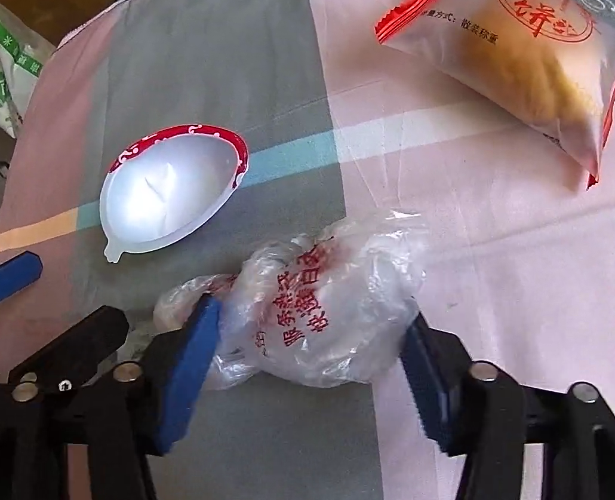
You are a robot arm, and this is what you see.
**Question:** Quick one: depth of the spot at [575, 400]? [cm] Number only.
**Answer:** 6.2

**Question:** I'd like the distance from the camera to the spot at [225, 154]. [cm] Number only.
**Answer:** 13.8

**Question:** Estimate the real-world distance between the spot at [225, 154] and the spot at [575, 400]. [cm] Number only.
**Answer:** 14.1

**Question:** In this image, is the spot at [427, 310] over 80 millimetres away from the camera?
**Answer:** Yep.

